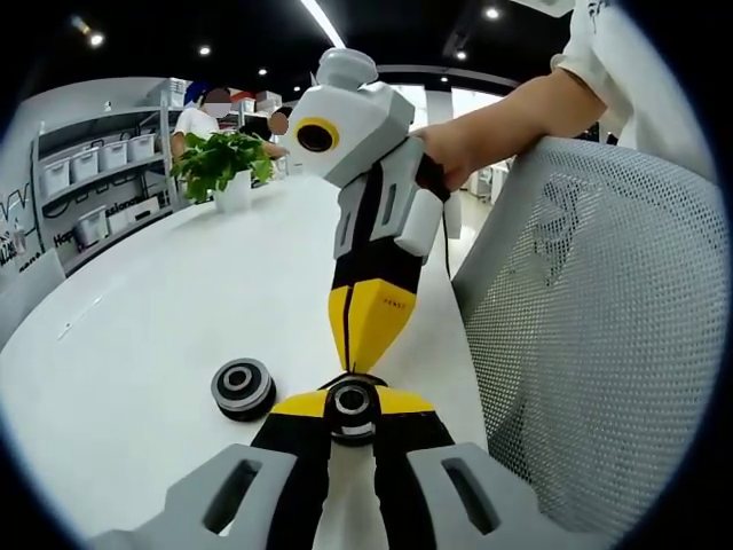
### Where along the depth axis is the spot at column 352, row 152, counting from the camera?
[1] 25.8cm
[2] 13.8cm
2

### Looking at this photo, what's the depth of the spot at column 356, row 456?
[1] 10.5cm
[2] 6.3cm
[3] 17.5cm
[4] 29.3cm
1

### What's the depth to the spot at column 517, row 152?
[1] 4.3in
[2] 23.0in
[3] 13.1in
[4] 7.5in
4

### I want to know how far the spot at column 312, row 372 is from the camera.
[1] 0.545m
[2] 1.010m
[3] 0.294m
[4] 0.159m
4

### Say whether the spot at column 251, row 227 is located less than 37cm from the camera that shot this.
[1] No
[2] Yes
1

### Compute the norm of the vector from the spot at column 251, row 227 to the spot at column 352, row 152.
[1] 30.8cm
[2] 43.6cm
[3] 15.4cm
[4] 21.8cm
2

